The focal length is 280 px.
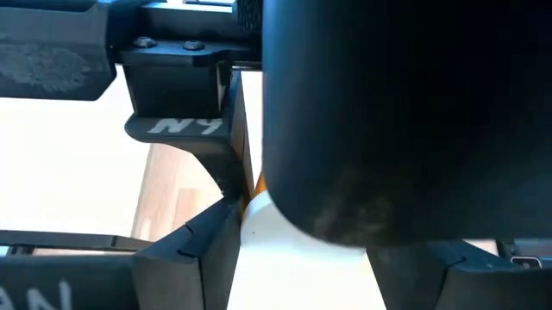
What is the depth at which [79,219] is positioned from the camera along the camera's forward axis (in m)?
0.282

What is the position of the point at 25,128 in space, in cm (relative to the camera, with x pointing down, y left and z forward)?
(-3.3, 28.7, 31.3)

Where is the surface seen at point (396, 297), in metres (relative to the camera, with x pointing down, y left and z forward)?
(0.040, -0.034, 0.080)

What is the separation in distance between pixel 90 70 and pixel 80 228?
10.84 inches

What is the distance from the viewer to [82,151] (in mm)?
309

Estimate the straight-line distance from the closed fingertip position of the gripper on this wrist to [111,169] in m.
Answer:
0.273

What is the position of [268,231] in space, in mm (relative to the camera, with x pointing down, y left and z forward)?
(28, 4, 106)

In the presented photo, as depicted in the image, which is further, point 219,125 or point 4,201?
point 4,201

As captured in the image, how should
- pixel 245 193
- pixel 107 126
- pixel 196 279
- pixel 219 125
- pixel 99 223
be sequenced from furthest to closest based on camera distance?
pixel 107 126 → pixel 99 223 → pixel 245 193 → pixel 219 125 → pixel 196 279

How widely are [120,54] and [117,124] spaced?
0.294 meters

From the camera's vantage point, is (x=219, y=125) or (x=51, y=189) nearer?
(x=219, y=125)

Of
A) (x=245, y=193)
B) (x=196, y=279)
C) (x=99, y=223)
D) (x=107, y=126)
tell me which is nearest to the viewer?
(x=196, y=279)

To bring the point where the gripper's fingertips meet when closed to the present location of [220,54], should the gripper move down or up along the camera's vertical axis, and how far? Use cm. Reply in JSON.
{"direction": "up", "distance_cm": 4.7}

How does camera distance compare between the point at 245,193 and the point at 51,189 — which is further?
the point at 51,189

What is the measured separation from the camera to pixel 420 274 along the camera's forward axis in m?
0.068

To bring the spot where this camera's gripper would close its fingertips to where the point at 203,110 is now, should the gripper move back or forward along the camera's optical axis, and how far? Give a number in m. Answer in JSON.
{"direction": "back", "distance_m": 0.027}

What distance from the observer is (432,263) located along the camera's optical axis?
0.208ft

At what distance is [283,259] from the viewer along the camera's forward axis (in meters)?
0.113

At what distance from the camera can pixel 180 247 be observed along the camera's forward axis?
6.3 centimetres

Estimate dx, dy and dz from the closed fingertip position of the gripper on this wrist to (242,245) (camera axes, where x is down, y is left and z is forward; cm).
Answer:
(1.6, 2.4, 0.0)

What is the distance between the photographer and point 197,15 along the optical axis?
75mm

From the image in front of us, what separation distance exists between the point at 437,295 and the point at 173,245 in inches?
2.39

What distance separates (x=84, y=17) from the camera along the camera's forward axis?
63 millimetres

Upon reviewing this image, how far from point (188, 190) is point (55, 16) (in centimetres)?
40.6

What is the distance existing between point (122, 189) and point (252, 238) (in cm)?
24.5

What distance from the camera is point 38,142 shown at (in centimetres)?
30.9

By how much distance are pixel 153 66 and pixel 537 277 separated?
0.291ft
